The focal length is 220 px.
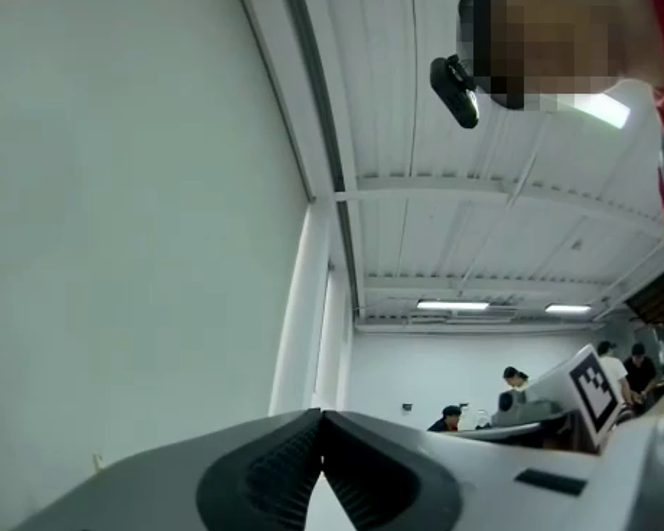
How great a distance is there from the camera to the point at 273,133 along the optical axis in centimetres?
111.4

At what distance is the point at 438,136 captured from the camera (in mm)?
1564

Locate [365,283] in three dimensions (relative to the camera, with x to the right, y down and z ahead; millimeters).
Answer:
(515, 267, 3279)

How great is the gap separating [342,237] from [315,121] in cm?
133.1

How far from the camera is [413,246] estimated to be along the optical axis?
104.43 inches

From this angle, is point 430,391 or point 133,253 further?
point 430,391

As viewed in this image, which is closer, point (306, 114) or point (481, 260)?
point (306, 114)

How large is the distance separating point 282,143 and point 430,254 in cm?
224.9

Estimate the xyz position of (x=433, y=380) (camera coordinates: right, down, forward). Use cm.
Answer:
(201.2, 215.0, 363.3)

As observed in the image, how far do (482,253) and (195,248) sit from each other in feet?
10.151

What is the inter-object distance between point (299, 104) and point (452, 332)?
4595mm

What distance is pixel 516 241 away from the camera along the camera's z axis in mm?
2319

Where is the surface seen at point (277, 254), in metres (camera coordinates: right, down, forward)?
(-0.292, -0.063, 1.167)

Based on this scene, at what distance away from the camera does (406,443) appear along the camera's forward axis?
0.211 ft

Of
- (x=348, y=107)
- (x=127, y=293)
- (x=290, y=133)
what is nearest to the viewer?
(x=127, y=293)

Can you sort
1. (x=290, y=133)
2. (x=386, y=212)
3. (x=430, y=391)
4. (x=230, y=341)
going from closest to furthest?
1. (x=230, y=341)
2. (x=290, y=133)
3. (x=386, y=212)
4. (x=430, y=391)

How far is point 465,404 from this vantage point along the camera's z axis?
3.270 m

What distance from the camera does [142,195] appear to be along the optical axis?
39.8 cm

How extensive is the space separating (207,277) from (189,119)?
19.24 inches

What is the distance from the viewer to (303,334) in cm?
116.6

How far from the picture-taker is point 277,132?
116.5cm

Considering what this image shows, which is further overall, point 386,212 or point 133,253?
point 386,212

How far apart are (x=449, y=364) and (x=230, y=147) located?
469.7cm
